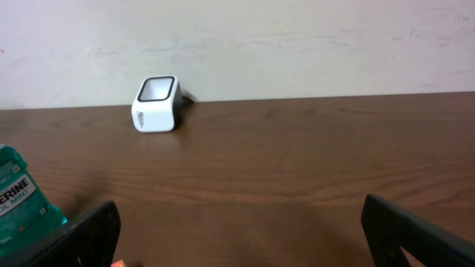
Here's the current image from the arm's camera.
The along-axis distance from the fingertips to the mint-green pack works out to 12.6 cm.
The off-center distance of the mint-green pack from the gripper centerline is 22.5 cm left.
